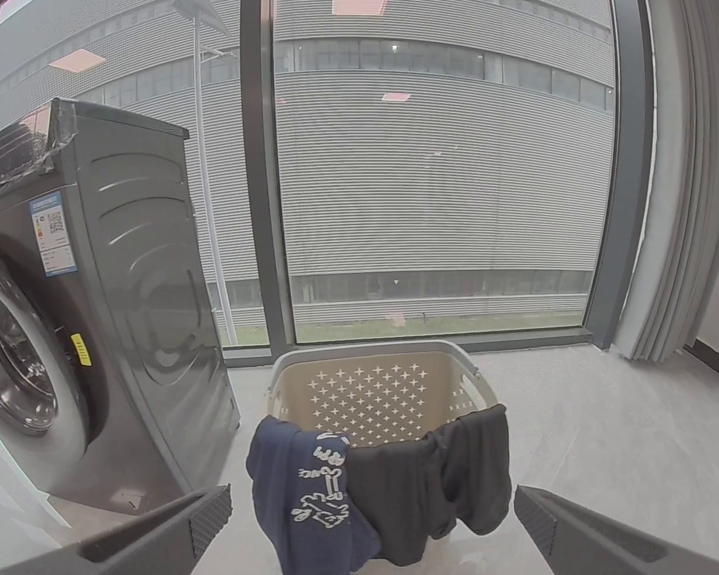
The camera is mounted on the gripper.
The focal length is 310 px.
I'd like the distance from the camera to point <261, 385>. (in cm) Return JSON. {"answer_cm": 107.5}
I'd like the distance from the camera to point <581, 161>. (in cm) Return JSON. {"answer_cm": 111.8}
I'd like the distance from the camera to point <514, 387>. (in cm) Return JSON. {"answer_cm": 100.7}
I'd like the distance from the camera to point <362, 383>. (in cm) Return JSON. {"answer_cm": 64.1}
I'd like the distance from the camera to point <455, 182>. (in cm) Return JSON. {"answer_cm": 112.4}
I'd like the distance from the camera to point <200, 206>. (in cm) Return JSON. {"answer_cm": 104.4}
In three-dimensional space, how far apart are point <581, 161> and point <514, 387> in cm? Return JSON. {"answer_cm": 100.8}
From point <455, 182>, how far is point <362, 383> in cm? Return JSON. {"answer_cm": 85.5}
